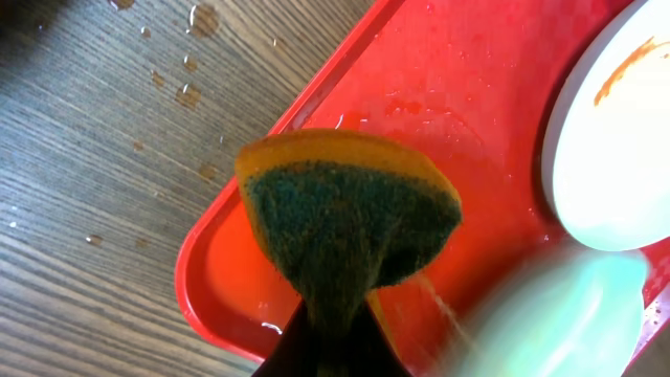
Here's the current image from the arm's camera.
Please report the distance between the lens and pixel (137, 179).
(A) 471 millimeters
(B) 219 millimeters
(C) 321 millimeters
(D) 149 millimeters
D
Is the sponge located at (345, 214) farther from the camera than pixel (130, 332), or is it the other way around?
(A) the sponge located at (345, 214)
(B) pixel (130, 332)
B
Estimate how far the sponge located at (345, 214) lies from pixel (137, 179) in the physical scene.
(A) 118 millimeters
(B) 78 millimeters
(C) 270 millimeters
(D) 178 millimeters
A
Report the depth value at pixel (233, 109).
(A) 244 millimeters
(B) 154 millimeters
(C) 389 millimeters
B
In the actual world, pixel (504, 52) is how far from pixel (116, 154)?
(A) 201 millimeters
(B) 107 millimeters
(C) 380 millimeters
(D) 715 millimeters
A
